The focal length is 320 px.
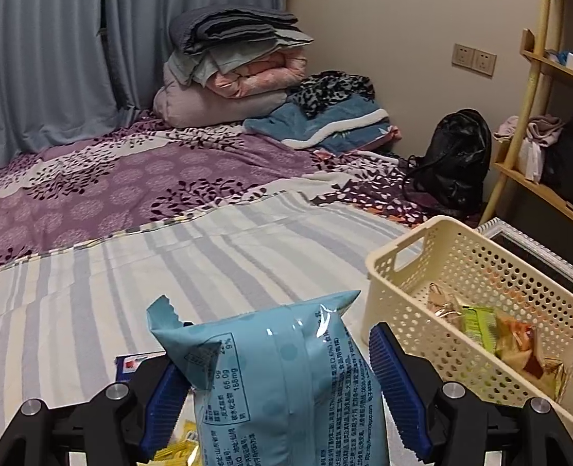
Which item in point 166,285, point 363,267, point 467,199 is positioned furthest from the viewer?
point 467,199

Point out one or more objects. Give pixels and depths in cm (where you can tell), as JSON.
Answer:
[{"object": "small blue-white packet", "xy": [132, 367]}, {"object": "striped sheet", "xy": [29, 349], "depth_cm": 28.8}]

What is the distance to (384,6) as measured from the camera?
1056mm

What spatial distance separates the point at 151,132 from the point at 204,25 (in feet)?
1.614

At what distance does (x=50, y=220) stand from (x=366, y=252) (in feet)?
2.488

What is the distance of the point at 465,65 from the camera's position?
34.92 inches

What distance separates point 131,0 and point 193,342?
1.531 m

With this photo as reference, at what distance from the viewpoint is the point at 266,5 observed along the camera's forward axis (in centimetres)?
141.2

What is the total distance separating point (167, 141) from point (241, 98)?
0.372 m

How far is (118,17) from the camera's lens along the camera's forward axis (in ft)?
3.227

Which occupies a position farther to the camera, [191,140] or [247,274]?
[191,140]

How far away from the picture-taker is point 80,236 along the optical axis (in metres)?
0.616

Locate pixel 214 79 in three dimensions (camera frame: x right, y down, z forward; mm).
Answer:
(-285, -623, 1151)

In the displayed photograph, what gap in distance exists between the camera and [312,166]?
40.20 inches

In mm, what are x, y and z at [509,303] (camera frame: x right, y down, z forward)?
(297, 89, 338)

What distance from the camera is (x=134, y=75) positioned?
3.930 feet

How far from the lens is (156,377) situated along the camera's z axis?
78 millimetres

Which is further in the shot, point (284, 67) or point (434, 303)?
point (284, 67)
